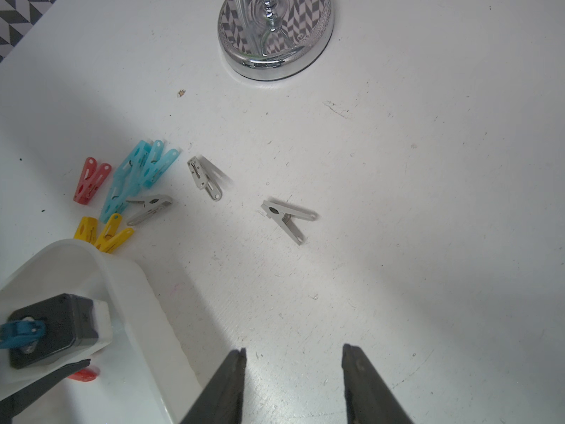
From the camera's point of view, which is nearer: the spot at column 89, row 31 or the spot at column 524, row 187?
the spot at column 524, row 187
What's the distance to the table at column 399, row 184 from the camera position?
9.8 inches
camera to the spot at column 72, row 351 distance pls
5.5 inches
Out of the spot at column 388, row 174 and the spot at column 317, row 375, which is closer in?
the spot at column 317, row 375
Estimate depth: the spot at column 248, row 166.
10.7 inches
Estimate depth: the spot at column 477, row 94.
10.4 inches
